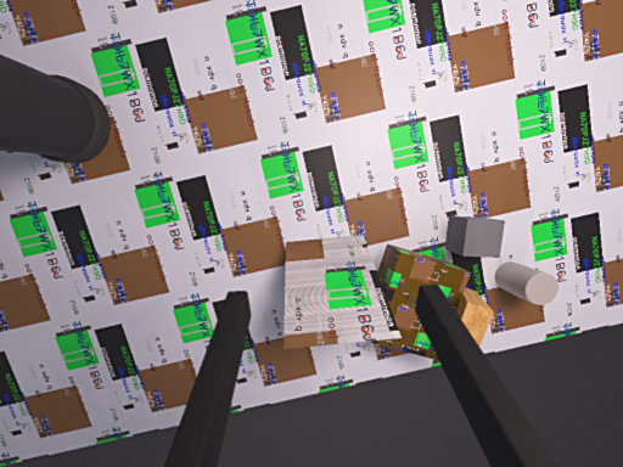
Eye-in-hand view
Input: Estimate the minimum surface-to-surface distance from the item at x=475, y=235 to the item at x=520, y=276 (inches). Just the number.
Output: 1.4
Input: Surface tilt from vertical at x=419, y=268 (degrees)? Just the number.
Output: 90
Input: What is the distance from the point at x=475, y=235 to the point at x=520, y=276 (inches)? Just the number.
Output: 2.9
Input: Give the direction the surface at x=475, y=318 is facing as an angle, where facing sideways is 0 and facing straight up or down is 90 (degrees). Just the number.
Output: 66
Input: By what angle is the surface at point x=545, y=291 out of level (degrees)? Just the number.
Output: 0
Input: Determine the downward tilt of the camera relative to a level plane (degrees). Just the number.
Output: 82
